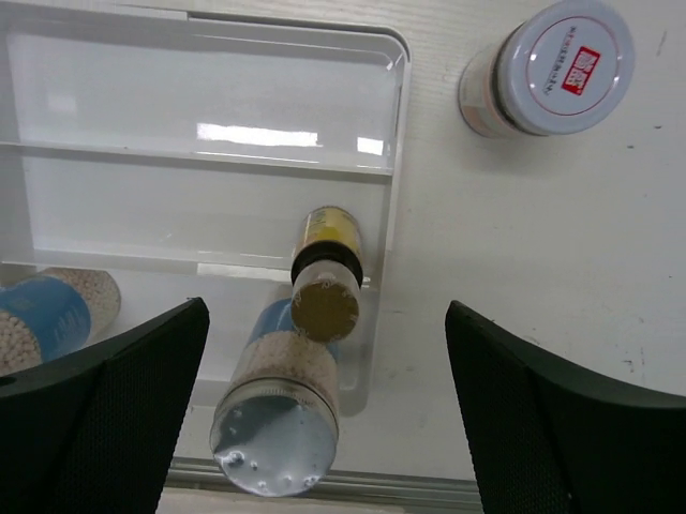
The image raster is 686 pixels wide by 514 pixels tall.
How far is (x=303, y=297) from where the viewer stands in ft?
0.552

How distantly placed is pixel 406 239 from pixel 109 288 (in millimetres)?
227

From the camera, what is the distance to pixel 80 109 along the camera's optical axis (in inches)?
11.30

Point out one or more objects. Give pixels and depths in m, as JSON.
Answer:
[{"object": "jar", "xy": [557, 62], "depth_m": 0.200}]

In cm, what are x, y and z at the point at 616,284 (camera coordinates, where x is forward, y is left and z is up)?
(32.8, -21.6, -1.6)

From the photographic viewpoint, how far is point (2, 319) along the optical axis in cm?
22.5

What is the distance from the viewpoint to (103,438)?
86mm

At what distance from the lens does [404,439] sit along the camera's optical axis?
14.39 inches

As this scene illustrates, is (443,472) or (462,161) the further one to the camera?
(443,472)

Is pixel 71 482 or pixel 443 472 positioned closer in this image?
pixel 71 482

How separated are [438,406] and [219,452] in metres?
0.221

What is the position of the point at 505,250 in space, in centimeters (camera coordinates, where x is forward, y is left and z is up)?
(32.1, -12.4, 1.0)

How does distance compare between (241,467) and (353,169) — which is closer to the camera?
(241,467)

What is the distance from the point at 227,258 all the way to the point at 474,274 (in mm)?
190

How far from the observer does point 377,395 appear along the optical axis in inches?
13.95

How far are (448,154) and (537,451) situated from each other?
253mm

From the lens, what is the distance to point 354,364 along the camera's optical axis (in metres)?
0.344

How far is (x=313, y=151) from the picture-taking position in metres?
0.297
